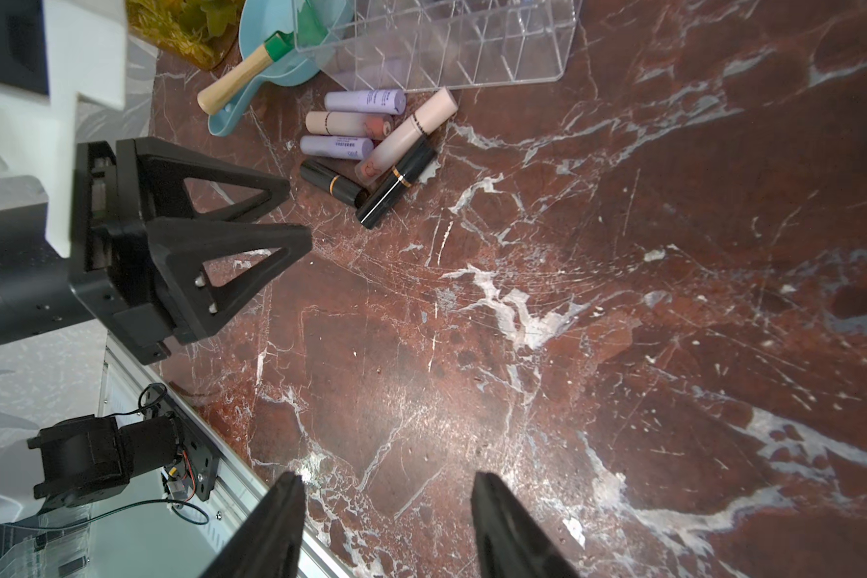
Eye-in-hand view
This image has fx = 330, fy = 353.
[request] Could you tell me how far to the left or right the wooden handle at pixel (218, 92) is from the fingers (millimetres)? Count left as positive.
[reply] 174
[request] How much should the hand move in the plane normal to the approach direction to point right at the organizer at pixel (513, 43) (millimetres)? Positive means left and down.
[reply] (-85, -131)
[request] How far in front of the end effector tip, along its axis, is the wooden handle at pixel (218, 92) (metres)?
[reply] 0.325
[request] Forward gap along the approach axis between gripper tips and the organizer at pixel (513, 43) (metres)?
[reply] 0.211
